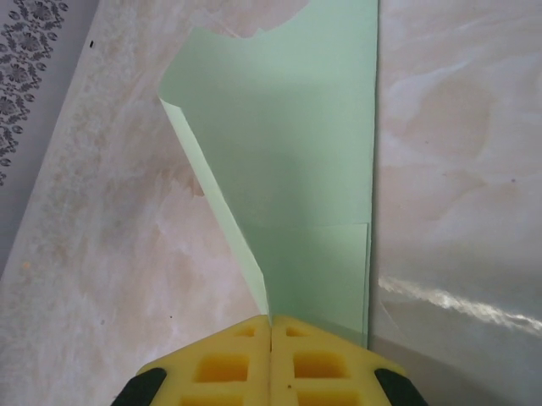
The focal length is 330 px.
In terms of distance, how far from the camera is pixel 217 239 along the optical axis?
14.8cm

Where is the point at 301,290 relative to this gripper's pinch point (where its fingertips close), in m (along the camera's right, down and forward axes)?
(0.009, -0.009, 0.013)

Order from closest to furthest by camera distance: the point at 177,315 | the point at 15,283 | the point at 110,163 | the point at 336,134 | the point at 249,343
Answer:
the point at 249,343, the point at 336,134, the point at 177,315, the point at 110,163, the point at 15,283

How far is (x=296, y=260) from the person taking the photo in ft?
0.362

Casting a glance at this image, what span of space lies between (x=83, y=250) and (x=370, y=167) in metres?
0.251

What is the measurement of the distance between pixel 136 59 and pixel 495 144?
1.041 feet

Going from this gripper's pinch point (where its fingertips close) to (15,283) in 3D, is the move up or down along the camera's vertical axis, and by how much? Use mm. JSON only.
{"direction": "down", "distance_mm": 62}

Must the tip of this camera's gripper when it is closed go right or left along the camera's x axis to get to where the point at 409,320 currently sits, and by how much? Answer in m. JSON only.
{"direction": "right", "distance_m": 0.034}

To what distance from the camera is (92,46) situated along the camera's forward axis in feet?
1.611

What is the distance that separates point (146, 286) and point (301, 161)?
11.5 cm

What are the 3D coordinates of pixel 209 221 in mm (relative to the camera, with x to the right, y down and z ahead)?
(-29, 7, 156)

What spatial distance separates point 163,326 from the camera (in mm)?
158

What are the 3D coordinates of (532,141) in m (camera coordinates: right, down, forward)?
(0.060, -0.015, 0.076)

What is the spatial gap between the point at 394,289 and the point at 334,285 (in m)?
0.018

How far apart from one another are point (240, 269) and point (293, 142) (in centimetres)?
5.3

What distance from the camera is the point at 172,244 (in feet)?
0.570

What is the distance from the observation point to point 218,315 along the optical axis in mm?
134

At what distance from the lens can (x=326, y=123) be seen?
118 millimetres

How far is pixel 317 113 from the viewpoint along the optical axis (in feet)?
0.399

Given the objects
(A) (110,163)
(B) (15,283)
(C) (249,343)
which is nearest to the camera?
(C) (249,343)

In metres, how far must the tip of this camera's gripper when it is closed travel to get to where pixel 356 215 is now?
0.042

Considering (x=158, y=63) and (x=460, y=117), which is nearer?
(x=460, y=117)

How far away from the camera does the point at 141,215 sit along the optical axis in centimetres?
20.9

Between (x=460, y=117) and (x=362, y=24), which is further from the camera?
(x=362, y=24)

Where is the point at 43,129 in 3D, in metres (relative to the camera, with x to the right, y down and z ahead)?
(-0.385, -0.130, 0.556)

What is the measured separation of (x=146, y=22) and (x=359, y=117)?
302 mm

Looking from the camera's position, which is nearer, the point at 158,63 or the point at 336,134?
the point at 336,134
